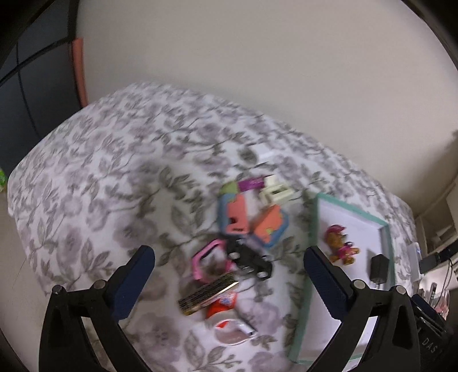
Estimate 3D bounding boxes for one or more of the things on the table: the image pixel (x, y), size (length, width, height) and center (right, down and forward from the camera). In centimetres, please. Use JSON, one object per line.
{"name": "white tape roll", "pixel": [236, 331], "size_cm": [6.0, 4.1, 4.0], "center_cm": [0.3, 16.7, 15.3]}
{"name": "orange blue toy block", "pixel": [232, 217], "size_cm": [6.9, 4.1, 2.1], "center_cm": [0.5, 4.6, 26.4]}
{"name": "white eraser", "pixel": [272, 180], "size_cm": [4.9, 1.9, 2.8], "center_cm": [8.3, -0.6, 31.6]}

